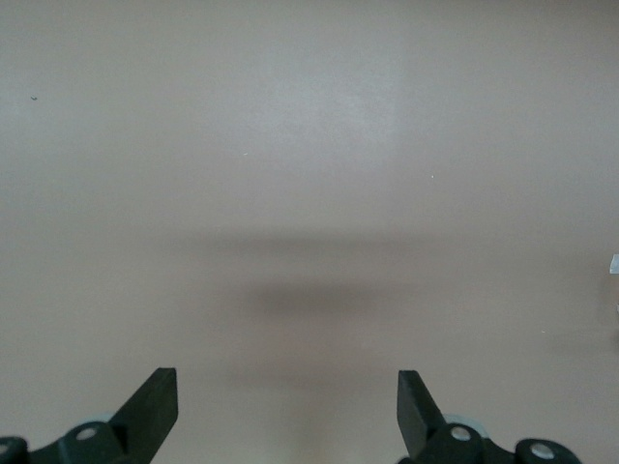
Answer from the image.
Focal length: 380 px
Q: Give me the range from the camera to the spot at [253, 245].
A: 0.578 m.
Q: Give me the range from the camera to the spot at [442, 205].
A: 0.560 m.
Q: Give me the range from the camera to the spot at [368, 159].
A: 0.549 m.
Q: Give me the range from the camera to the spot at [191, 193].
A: 0.564 m.
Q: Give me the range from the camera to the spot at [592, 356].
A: 0.604 m.
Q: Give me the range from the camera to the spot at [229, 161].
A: 0.553 m.
